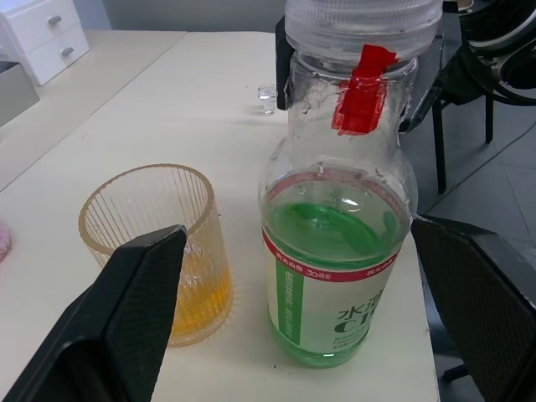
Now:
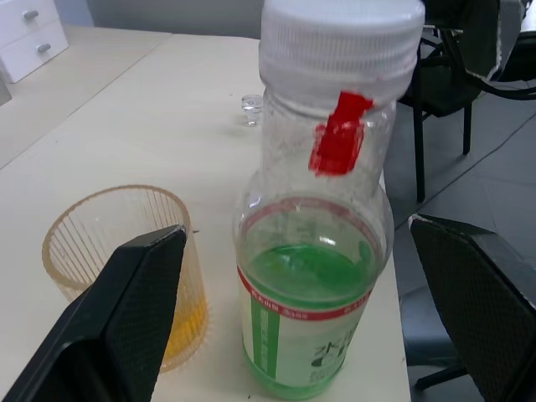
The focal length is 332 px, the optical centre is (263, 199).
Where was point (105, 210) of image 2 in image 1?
[134, 188]
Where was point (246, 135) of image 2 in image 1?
[263, 123]
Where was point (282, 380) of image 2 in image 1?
[306, 346]
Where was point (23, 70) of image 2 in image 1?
[49, 73]
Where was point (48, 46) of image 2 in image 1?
[71, 49]
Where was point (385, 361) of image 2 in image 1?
[409, 333]
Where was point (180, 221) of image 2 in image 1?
[204, 199]
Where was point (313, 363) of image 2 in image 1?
[336, 328]
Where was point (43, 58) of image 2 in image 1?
[67, 61]
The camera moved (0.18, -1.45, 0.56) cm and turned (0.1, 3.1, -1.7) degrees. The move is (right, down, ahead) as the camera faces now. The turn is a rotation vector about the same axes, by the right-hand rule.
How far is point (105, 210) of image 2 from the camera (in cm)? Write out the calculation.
Same point in image 1: (134, 188)
Lens distortion: small
With the camera's turn undone = (134, 188) rotated by (-0.1, -3.1, 1.7) degrees = (113, 184)
Disparity in y = 184 - 210 = -26 px
Pixels from centre = 184 - 199 = -15 px
Depth = (focal length * move down - pixels from centre * move ahead) / disparity = (332 * (-1.45) - (-15) * 0.56) / (-26) = (-481.4 - (-8.4)) / (-26) = -473 / (-26) = 18.2 cm
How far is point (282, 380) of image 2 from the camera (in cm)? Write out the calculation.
Same point in image 1: (306, 346)
Lens distortion: small
With the camera's turn undone = (306, 346) rotated by (-0.1, -3.1, 1.7) degrees = (284, 347)
Disparity in y = 347 - 380 = -33 px
Pixels from centre = 347 - 199 = 148 px
Depth = (focal length * move down - pixels from centre * move ahead) / disparity = (332 * (-1.45) - 148 * 0.56) / (-33) = (-481.4 - 82.88) / (-33) = -564.28 / (-33) = 17.1 cm
